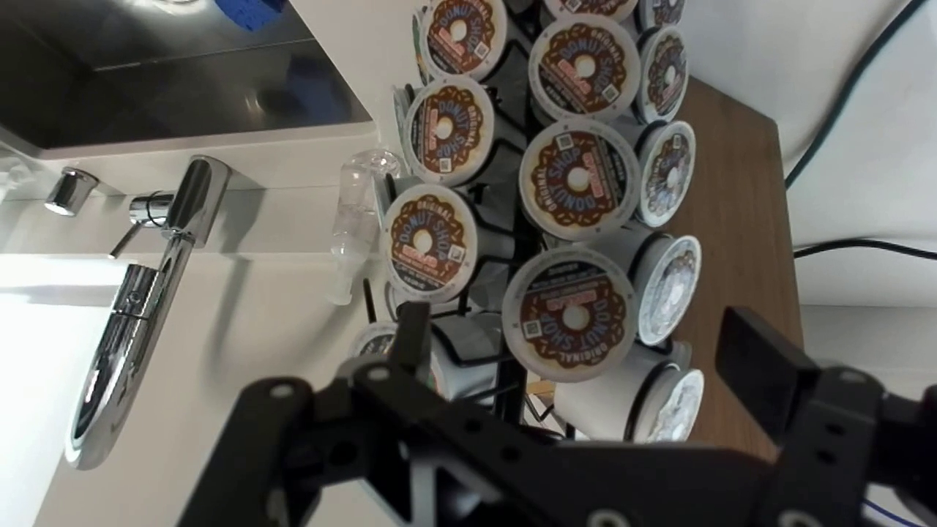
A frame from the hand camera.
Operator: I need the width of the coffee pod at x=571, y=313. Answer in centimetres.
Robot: That'd be about 5.0 centimetres.
